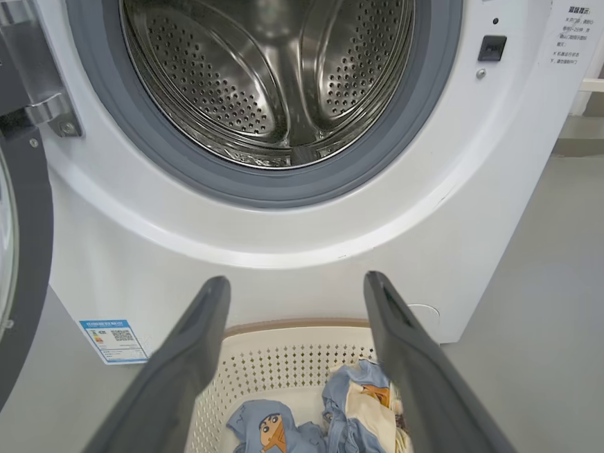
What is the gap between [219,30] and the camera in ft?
1.80

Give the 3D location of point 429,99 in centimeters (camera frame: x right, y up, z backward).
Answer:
(12.0, 11.9, -31.7)

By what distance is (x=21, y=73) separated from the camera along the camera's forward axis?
250 mm

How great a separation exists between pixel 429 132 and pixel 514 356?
43.8cm

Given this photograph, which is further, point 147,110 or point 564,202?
point 564,202

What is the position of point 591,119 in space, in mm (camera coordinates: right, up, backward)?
(1087, 402, -1232)

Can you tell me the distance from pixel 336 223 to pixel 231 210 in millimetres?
122

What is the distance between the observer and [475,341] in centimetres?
57.8

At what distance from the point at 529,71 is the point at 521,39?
2.9 centimetres

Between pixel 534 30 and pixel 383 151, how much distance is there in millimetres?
160

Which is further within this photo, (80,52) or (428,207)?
(428,207)

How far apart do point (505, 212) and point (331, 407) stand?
12.50 inches

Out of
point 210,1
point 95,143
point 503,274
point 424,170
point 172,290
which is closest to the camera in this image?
point 95,143

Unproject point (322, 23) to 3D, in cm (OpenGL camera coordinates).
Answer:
(3.3, 32.6, -54.1)

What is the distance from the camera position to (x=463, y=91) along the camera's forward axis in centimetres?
31.4

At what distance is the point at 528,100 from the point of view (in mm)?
307

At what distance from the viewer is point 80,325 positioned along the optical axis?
468mm

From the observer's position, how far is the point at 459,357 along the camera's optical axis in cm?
55.6

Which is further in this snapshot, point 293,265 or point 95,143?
point 293,265

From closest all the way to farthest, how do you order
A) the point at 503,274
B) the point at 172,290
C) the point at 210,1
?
the point at 172,290
the point at 210,1
the point at 503,274

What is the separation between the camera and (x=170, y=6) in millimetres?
512

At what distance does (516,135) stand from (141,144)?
1.182ft

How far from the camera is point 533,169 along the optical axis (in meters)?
0.35
